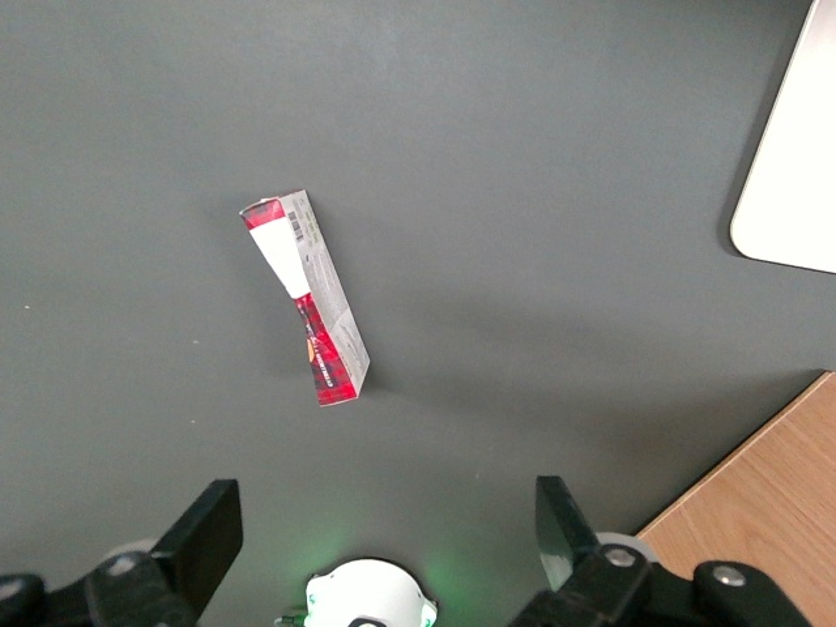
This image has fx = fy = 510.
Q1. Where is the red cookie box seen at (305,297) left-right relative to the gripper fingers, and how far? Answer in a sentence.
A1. The side offset from the fingertips to the red cookie box seen at (305,297) works out to 0.097 m left.

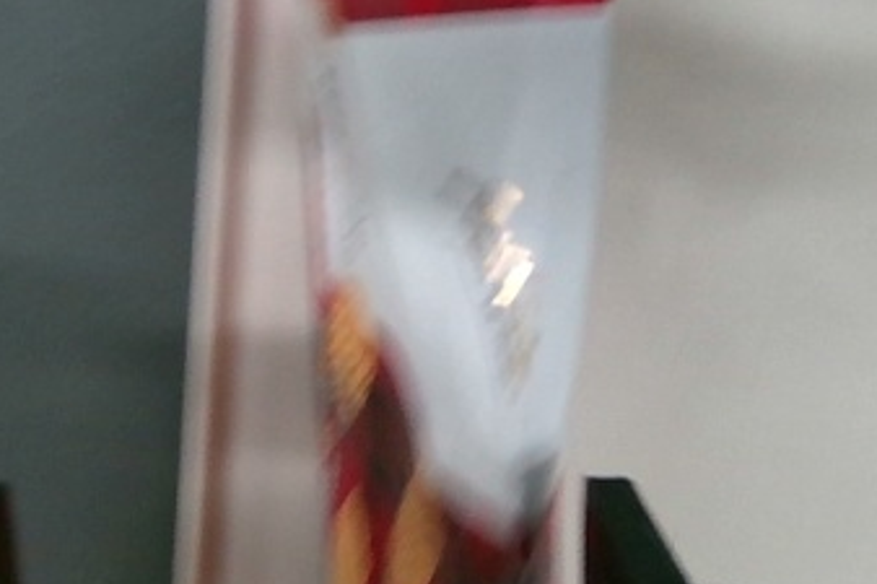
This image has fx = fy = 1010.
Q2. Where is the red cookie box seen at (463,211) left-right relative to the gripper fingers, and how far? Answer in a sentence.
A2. The side offset from the fingertips to the red cookie box seen at (463,211) works out to 0.025 m right.

